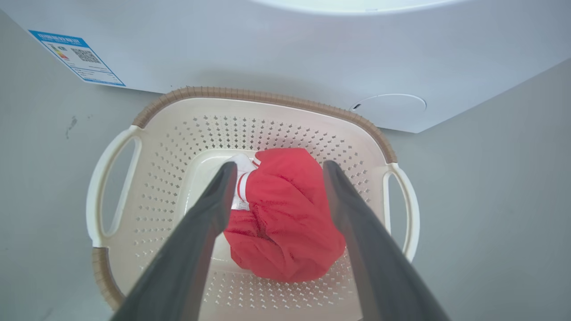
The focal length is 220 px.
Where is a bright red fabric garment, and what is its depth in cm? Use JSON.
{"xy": [284, 237], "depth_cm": 28.7}
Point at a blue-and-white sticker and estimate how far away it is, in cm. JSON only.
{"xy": [68, 47], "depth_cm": 27.7}
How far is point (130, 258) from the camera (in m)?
0.22
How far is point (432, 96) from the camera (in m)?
0.30
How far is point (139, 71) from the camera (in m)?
0.32
